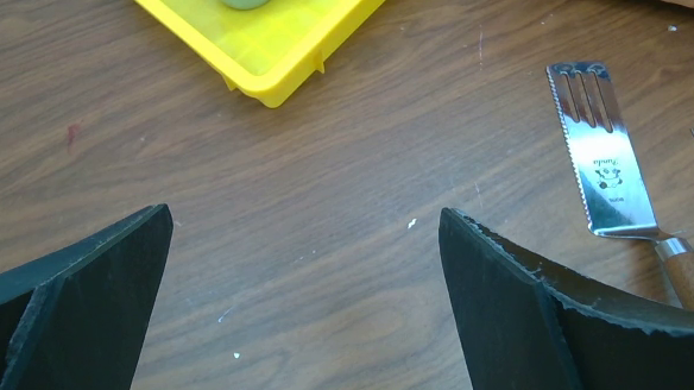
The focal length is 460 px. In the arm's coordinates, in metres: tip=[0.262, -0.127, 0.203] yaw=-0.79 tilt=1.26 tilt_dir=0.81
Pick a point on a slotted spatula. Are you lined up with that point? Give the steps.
Slotted spatula: pixel (607, 170)
Spot straight below the gripper: (338, 286)
Error right in the picture ~ 0.200 m
Error up in the picture ~ 0.079 m
Picture right, in the arm's axes = (cos(yaw), sin(yaw)) = (cos(-0.79), sin(-0.79)) = (0.704, -0.710)
Picture up, in the arm's axes = (-sin(yaw), cos(yaw)) = (0.710, 0.704)
Move = error right * picture right + error up * picture up = 0.200 * (0.704, -0.710) + 0.079 * (0.710, 0.704) = (0.197, -0.086) m
New position = tip + move = (0.262, -0.127) + (0.197, -0.086) = (0.459, -0.213) m
Length of the move = sqrt(0.197**2 + (-0.086)**2) = 0.215 m
Lined up (within 0.02 m)? 0.215 >= 0.02, so no
